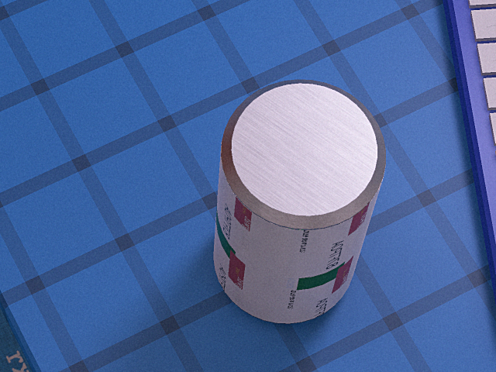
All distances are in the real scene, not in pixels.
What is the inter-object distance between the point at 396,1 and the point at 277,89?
0.597 ft

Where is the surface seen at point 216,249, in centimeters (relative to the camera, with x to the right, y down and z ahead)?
(-1.4, 2.8, 68.4)

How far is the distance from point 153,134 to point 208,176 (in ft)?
0.114

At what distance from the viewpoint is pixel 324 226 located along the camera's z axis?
1.958 feet

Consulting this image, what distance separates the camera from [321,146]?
0.607 meters

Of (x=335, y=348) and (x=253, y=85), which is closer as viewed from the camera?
(x=335, y=348)

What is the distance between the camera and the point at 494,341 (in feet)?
2.316

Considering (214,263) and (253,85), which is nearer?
(214,263)

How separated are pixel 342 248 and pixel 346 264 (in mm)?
28

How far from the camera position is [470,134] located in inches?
28.98

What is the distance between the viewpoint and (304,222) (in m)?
0.595

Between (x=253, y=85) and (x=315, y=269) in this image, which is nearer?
(x=315, y=269)

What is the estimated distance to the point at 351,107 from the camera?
61.4 cm

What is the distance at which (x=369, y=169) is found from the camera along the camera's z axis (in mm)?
604

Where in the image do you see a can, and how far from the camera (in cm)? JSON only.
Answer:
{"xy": [295, 198], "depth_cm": 59.7}

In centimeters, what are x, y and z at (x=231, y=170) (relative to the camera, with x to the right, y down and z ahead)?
(-0.7, -0.6, 60.2)

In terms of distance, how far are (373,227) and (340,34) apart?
0.345 ft

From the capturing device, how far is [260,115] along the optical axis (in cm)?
61.1
